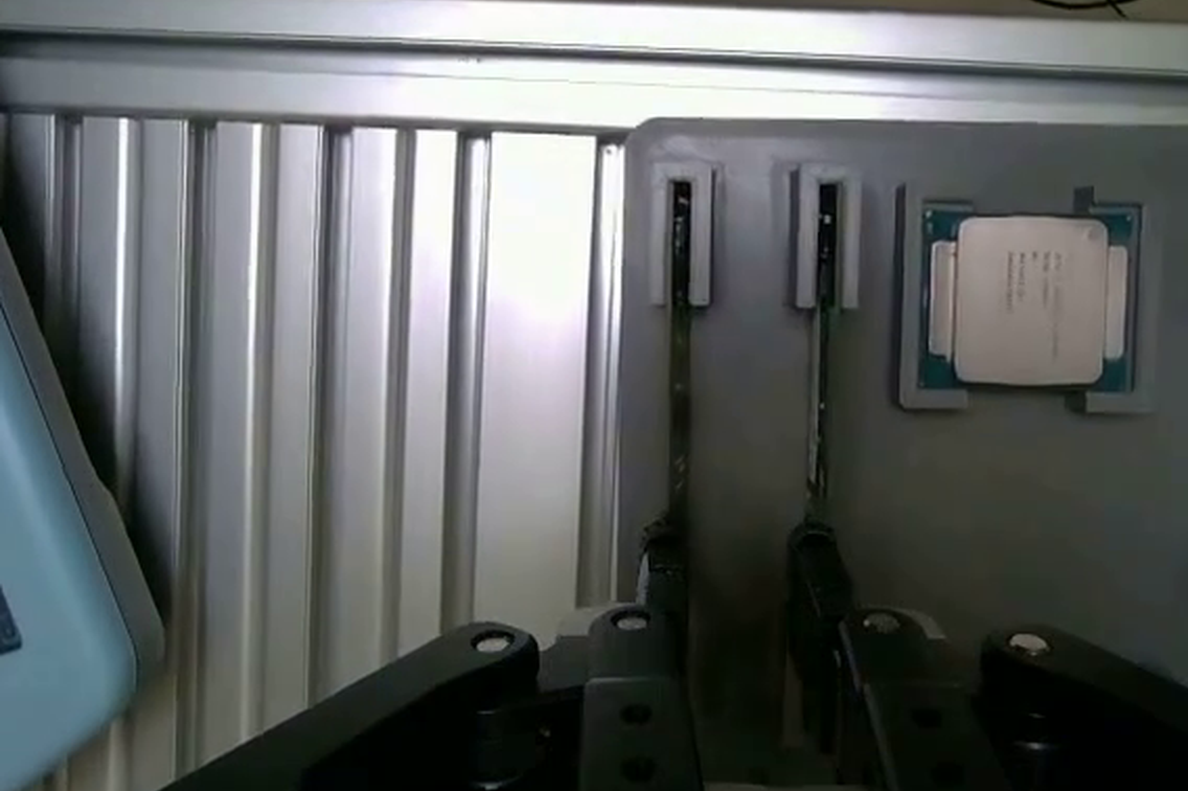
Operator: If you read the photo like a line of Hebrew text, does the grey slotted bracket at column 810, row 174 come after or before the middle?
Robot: before
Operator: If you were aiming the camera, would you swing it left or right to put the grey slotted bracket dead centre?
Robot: right
